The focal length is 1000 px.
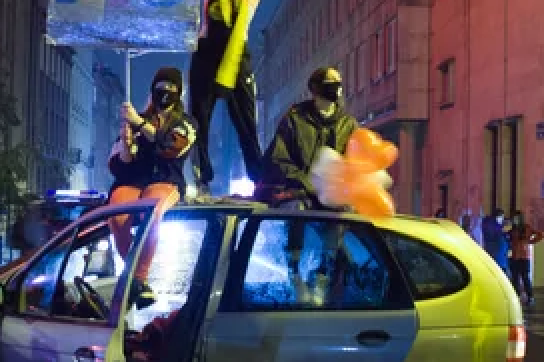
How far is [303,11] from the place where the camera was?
208ft

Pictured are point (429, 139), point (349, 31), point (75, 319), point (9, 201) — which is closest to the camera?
point (75, 319)

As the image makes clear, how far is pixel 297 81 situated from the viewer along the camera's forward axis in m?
65.3

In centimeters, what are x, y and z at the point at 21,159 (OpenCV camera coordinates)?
(-480, -41, 1888)

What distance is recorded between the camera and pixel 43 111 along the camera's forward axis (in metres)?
54.3

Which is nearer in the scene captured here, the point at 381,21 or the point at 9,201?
the point at 9,201

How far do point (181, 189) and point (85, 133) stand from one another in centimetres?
7108

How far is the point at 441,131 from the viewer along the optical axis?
105ft

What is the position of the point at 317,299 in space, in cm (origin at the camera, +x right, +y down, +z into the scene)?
(26, 69, 593)

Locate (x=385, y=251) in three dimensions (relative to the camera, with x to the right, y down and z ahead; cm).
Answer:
(66, 41, 603)

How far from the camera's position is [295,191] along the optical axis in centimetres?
695

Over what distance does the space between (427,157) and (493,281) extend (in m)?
28.1

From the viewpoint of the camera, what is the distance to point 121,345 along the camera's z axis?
4.90m

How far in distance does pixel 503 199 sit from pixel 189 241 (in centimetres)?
2048

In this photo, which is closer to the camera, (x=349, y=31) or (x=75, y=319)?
(x=75, y=319)

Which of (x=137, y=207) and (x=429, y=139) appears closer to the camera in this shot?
(x=137, y=207)

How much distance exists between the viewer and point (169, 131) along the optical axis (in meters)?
7.47

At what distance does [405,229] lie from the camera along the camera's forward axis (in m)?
6.15

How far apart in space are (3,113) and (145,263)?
14.9 meters

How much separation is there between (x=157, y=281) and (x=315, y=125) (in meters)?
1.70

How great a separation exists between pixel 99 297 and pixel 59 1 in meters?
2.50

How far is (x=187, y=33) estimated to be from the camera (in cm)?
735

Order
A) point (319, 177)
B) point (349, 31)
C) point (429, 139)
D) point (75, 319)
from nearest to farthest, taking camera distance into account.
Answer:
point (75, 319)
point (319, 177)
point (429, 139)
point (349, 31)
